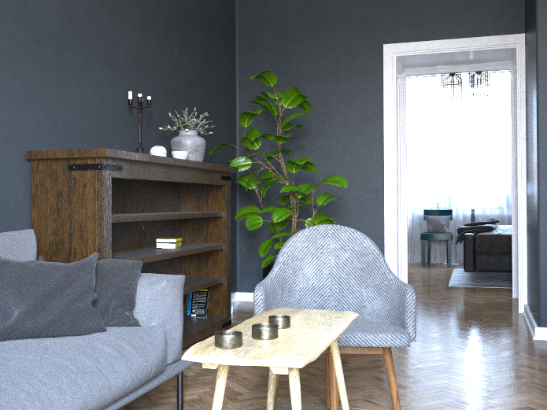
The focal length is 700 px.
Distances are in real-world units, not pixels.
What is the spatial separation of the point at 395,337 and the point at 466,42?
12.7 ft

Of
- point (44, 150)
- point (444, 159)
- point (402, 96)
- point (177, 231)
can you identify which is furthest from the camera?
point (444, 159)

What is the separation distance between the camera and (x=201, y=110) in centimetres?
567

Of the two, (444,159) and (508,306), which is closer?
(508,306)

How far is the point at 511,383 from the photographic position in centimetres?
357

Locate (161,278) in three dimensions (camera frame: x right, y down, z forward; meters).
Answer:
(-0.48, 0.32, 2.96)

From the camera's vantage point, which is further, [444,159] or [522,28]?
[444,159]

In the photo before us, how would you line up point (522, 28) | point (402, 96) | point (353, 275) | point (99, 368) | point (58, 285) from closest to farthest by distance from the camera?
point (99, 368) < point (58, 285) < point (353, 275) < point (522, 28) < point (402, 96)

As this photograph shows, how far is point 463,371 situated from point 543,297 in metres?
1.22

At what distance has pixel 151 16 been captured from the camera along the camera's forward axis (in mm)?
4776

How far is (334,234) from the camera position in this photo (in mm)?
3120

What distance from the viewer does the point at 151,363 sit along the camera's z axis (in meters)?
2.60

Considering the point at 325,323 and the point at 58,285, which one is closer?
the point at 325,323

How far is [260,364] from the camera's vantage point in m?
1.63

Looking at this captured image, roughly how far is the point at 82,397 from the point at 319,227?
4.49ft

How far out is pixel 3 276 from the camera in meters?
2.46

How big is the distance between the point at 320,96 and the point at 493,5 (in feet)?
5.27

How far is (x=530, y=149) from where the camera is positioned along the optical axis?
5.27 metres

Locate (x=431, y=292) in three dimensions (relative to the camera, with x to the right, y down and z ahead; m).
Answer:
(1.58, 0.88, 7.12)

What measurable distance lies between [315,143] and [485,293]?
92.0 inches

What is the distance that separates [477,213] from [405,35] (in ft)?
16.0

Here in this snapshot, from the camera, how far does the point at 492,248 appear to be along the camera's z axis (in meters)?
7.65

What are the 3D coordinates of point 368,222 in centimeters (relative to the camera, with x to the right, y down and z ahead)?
(83, 15, 617)
